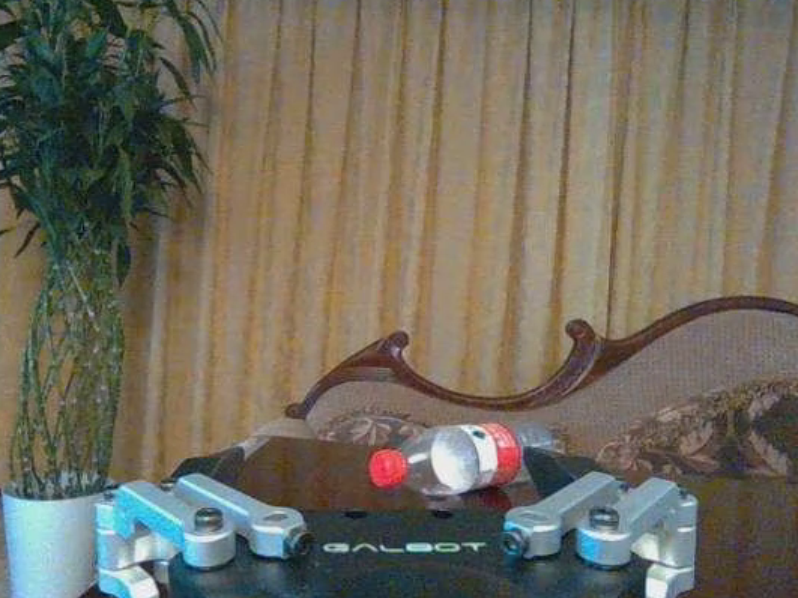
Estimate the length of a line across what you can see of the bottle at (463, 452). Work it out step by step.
True size: about 6.2 cm
Edges: (460, 423), (468, 491)
Size in pixels = sqrt((468 - 460)^2 + (491 - 423)^2) = 68 px
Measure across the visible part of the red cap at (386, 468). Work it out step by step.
True size: about 3.3 cm
Edges: (368, 468), (406, 468)
Size in pixels = 406 - 368 = 38 px
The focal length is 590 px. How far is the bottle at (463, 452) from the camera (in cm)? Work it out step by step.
Depth = focal length * true size / size in pixels = 590 * 6.2 / 68 = 53.8 cm
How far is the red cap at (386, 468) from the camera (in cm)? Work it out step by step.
Depth = focal length * true size / size in pixels = 590 * 3.3 / 38 = 51.2 cm
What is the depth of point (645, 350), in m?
1.81
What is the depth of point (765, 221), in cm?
226.6
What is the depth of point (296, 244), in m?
2.46
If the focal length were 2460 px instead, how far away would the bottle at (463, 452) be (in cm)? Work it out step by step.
Depth = focal length * true size / size in pixels = 2460 * 6.2 / 68 = 224.3 cm
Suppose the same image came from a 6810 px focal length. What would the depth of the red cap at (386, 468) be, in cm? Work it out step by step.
Depth = focal length * true size / size in pixels = 6810 * 3.3 / 38 = 591.4 cm
